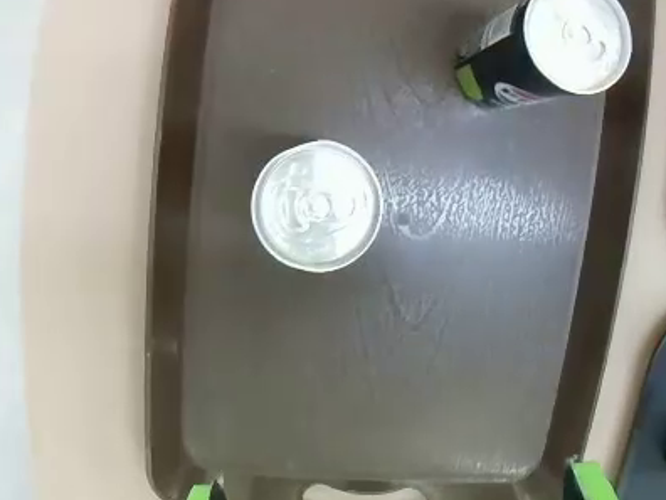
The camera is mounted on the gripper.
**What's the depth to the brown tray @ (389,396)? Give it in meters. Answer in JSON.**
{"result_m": 0.379}

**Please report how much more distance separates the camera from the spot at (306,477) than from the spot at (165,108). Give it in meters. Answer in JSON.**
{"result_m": 0.064}

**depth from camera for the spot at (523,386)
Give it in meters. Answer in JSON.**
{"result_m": 0.384}

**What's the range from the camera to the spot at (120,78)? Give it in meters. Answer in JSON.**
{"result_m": 0.339}

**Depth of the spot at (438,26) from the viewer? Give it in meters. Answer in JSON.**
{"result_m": 0.343}

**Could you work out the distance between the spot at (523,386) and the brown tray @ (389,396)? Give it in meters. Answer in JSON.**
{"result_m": 0.092}

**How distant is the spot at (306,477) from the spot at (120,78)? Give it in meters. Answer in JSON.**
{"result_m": 0.280}

